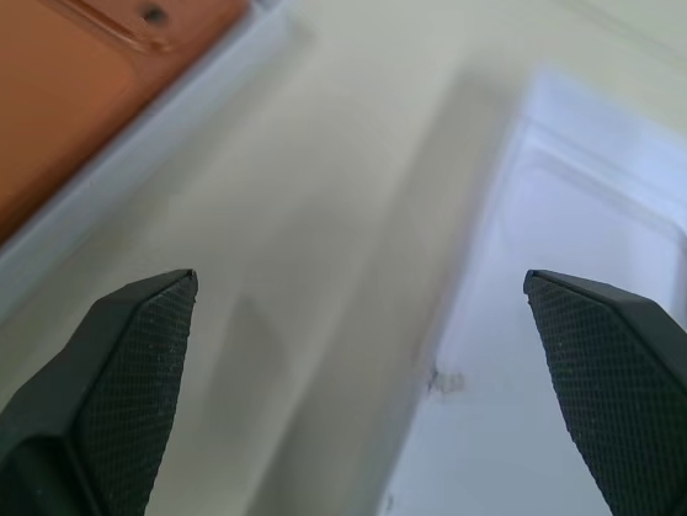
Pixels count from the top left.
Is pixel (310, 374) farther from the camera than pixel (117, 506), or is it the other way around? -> Pixel (310, 374).
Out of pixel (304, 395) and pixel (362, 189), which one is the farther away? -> Pixel (362, 189).
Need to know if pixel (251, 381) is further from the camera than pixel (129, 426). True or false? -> True.
